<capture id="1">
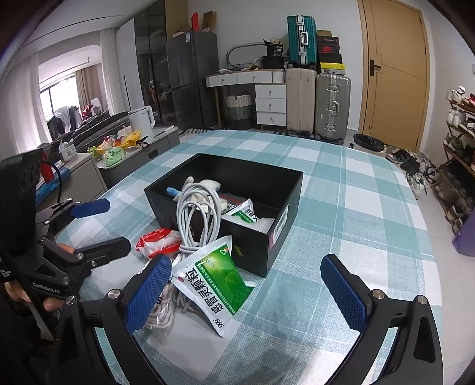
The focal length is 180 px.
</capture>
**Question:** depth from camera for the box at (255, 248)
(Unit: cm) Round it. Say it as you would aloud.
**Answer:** Sixteen centimetres.

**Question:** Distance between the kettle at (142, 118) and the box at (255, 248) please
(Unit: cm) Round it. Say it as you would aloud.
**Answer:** One hundred seventeen centimetres.

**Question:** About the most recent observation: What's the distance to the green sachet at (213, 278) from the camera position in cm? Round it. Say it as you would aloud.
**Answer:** Fourteen centimetres.

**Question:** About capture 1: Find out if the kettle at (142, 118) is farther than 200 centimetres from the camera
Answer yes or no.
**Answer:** No.

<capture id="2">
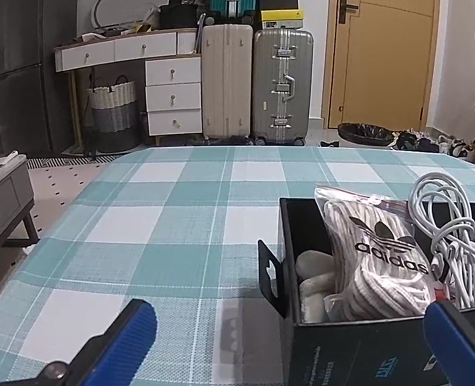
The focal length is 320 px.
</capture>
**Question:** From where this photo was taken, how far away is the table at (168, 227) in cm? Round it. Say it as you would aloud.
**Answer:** Thirty-three centimetres.

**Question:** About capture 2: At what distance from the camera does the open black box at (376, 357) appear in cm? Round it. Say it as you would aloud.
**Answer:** Thirteen centimetres.

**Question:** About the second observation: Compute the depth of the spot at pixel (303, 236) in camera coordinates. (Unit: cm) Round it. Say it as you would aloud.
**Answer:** Twenty-three centimetres.

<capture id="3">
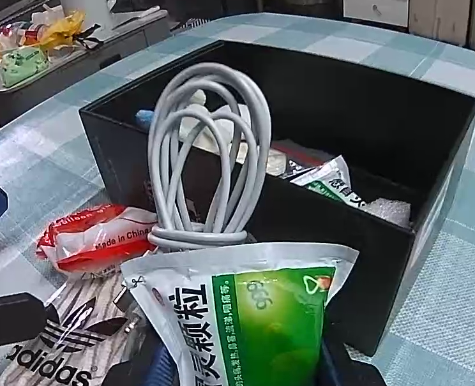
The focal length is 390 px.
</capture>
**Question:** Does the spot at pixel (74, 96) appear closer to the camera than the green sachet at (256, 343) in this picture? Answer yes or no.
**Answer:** No.

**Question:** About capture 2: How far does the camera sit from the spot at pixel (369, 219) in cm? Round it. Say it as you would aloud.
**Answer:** Eighteen centimetres.

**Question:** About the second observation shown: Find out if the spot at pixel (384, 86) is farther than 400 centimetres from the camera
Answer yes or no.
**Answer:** No.

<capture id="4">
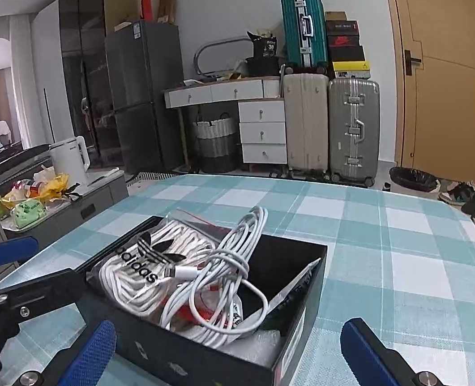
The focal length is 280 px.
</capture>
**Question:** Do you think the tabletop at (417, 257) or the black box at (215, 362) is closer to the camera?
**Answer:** The black box.

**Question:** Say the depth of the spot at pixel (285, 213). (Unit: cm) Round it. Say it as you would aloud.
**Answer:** Forty-three centimetres.

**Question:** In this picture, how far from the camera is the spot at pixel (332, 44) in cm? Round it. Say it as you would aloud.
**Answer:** One hundred sixty-four centimetres.

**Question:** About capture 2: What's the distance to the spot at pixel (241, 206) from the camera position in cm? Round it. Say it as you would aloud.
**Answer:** Thirty-six centimetres.

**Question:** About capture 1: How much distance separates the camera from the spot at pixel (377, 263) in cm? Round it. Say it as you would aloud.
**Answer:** Eighteen centimetres.

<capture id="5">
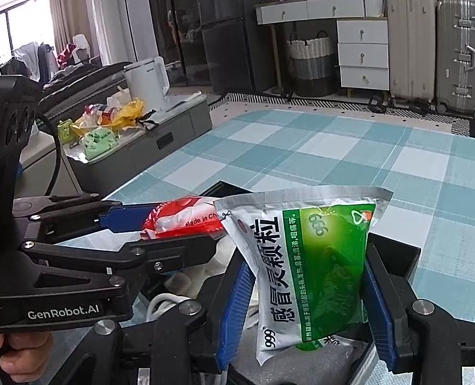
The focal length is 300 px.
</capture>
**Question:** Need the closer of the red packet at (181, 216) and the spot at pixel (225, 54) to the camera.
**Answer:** The red packet at (181, 216).

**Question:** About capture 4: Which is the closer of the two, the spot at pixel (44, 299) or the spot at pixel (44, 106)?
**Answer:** The spot at pixel (44, 299).

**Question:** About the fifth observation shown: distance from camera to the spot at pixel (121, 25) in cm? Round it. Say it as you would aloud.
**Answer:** Two hundred ninety-nine centimetres.

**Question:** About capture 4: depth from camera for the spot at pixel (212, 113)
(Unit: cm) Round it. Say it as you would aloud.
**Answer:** Two hundred forty-seven centimetres.

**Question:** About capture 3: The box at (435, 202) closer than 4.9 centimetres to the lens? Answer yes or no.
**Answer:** No.

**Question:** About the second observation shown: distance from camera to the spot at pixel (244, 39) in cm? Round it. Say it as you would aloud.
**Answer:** One hundred sixty-seven centimetres.

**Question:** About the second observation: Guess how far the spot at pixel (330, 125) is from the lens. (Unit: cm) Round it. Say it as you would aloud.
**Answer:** Two hundred thirty-seven centimetres.

